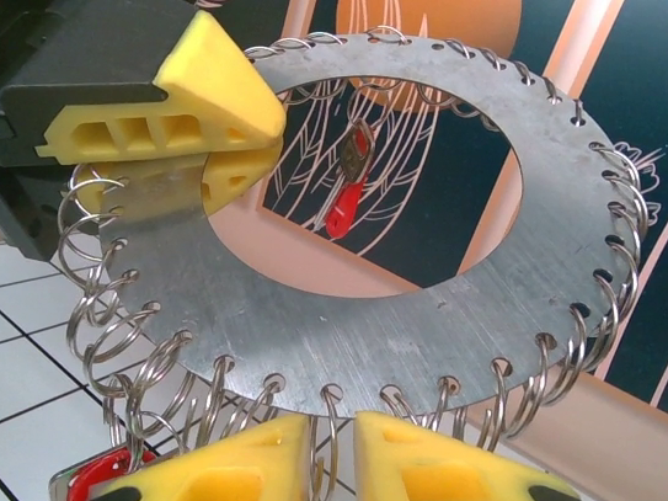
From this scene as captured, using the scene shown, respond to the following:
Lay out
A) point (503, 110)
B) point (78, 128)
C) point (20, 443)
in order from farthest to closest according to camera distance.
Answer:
1. point (20, 443)
2. point (503, 110)
3. point (78, 128)

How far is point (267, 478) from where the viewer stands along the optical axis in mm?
66

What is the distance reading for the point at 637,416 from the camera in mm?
522

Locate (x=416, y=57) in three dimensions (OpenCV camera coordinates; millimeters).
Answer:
(27, -64, 162)

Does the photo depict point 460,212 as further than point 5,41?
Yes

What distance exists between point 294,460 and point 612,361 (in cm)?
55.7

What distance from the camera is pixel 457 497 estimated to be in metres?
0.071

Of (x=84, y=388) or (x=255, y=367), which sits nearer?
(x=255, y=367)

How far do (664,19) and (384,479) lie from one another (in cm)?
55.6

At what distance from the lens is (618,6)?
18.80 inches

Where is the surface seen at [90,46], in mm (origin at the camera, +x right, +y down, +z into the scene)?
(-62, -52, 121)

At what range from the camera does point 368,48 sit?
6.54 inches

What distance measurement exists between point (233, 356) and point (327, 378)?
2.1 centimetres

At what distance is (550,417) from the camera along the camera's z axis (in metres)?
0.567

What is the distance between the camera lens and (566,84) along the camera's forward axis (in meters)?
0.510

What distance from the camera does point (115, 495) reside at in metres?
0.062

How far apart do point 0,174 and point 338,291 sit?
0.568 metres

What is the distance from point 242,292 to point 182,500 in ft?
0.182

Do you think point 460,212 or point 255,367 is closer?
point 255,367

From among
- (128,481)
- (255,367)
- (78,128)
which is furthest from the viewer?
(78,128)

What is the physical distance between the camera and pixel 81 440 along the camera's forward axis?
395mm

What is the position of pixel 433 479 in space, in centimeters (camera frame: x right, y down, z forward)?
(1.5, 3.4, 7.1)

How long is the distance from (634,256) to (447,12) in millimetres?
523
